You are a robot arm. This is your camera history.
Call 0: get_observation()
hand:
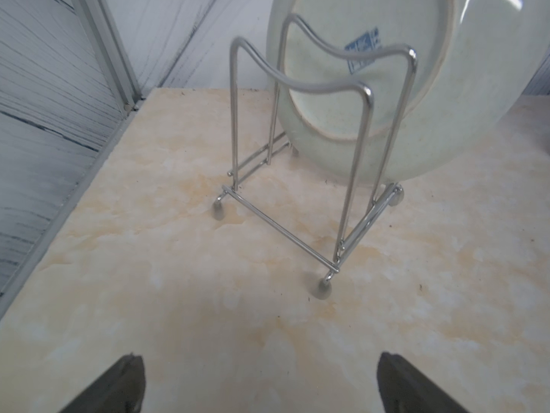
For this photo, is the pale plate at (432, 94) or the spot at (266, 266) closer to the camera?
pale plate at (432, 94)

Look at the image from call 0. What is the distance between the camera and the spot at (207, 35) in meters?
0.33

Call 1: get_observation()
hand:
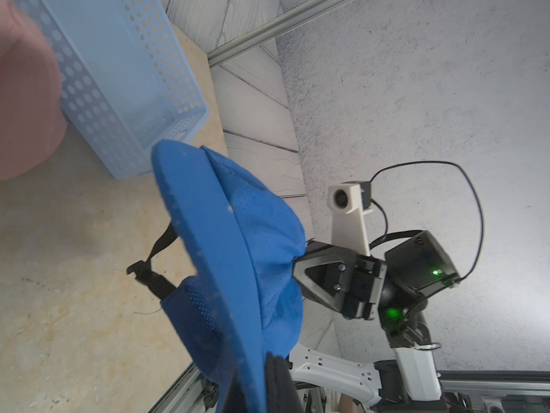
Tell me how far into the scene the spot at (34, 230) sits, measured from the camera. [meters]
0.26

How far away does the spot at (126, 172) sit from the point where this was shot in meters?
0.35

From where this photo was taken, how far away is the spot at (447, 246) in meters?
0.71

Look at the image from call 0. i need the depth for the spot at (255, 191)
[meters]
0.25

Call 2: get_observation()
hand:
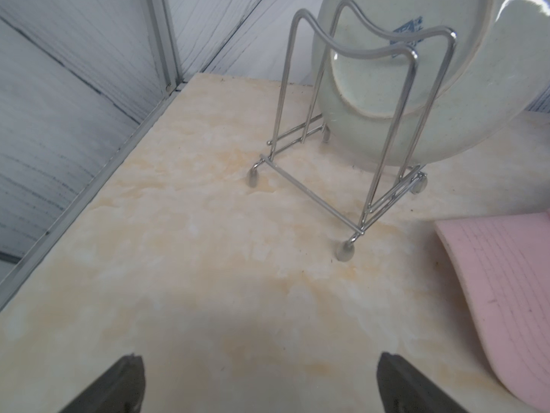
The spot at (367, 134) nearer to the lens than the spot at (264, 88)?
Yes

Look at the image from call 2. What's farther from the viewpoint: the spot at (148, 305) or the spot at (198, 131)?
spot at (198, 131)

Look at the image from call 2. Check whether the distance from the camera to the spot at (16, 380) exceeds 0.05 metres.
Yes

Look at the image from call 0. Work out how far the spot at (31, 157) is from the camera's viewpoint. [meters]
0.26

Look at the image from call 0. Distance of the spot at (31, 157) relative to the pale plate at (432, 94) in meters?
0.37

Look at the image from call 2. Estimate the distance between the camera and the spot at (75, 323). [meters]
0.15

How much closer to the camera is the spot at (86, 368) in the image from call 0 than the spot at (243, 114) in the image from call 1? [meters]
0.66

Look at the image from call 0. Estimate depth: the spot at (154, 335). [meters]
0.16

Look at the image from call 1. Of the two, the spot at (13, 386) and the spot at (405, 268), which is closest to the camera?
spot at (13, 386)

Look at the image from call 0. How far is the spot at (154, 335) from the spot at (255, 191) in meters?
0.14

